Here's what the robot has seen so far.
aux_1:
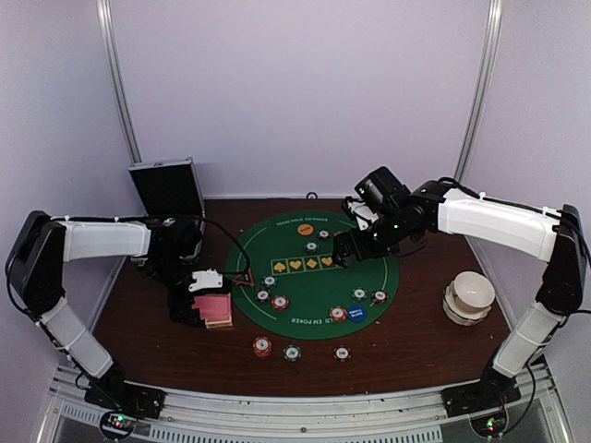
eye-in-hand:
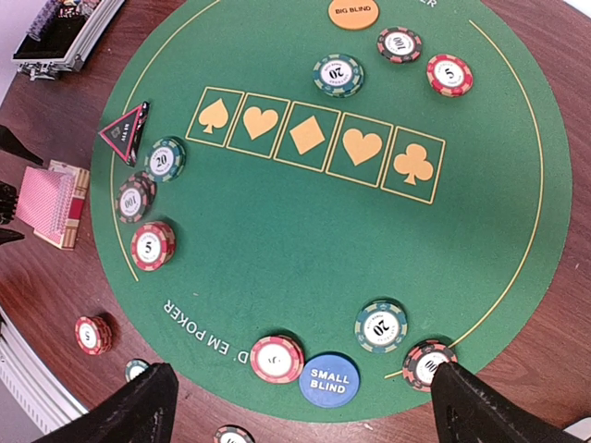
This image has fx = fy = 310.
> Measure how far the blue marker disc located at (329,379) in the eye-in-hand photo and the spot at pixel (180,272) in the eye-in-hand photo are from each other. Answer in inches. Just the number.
6.1
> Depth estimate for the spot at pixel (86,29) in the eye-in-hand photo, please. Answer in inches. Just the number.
11.5
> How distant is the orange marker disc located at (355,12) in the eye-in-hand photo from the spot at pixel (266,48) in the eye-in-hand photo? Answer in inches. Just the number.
3.8
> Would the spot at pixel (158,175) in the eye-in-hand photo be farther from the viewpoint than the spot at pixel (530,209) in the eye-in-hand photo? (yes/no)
yes
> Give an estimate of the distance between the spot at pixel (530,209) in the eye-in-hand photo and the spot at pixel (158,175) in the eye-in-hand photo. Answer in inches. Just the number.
12.9
